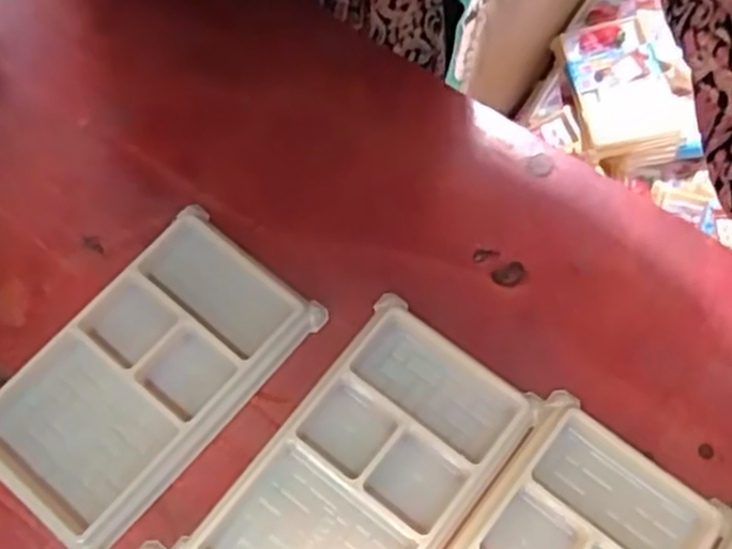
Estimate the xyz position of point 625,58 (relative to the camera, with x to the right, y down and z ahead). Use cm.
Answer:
(21.6, -17.9, 65.8)

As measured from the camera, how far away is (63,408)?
286 millimetres

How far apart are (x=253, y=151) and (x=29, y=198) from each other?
4.05 inches

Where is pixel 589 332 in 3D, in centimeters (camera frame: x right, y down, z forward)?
(9.1, 2.5, 30.8)

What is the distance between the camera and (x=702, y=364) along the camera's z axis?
30.8 cm

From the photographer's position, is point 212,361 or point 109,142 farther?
point 109,142

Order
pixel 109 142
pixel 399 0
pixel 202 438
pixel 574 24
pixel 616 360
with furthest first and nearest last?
pixel 574 24
pixel 399 0
pixel 109 142
pixel 616 360
pixel 202 438

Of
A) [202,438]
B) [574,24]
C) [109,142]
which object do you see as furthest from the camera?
[574,24]

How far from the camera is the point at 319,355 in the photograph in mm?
298

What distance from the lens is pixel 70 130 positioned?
33.7cm

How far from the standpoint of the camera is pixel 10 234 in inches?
12.39

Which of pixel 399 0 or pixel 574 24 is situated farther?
pixel 574 24

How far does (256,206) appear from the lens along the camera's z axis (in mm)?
329

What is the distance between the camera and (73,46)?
13.94 inches

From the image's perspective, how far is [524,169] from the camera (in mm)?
339

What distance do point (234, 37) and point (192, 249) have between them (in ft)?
0.387

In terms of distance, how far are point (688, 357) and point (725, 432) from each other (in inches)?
1.31

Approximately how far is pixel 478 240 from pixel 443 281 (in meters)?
0.025

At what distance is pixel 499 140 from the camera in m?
0.348

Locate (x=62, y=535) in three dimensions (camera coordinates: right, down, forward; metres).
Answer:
(-0.116, 0.099, 0.259)

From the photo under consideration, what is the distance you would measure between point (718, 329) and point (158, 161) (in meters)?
0.254

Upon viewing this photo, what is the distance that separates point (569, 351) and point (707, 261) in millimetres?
77

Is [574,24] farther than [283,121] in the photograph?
Yes
